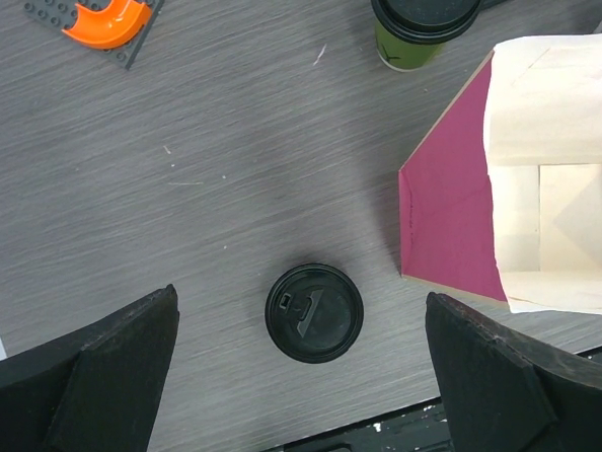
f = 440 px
**The bag seen at (569, 174), left of the hand or right of it?
a: left
b: right**
b

**Say how far the tool tip is from the black plastic lid seen at (423, 20).
a: 0.559 m
b: 0.067 m
c: 0.136 m
d: 0.276 m**
d

**If we only count the gripper's forward direction, how far is the bag seen at (569, 174) from the fingertips?
a: 0.138 m
b: 0.255 m**
b

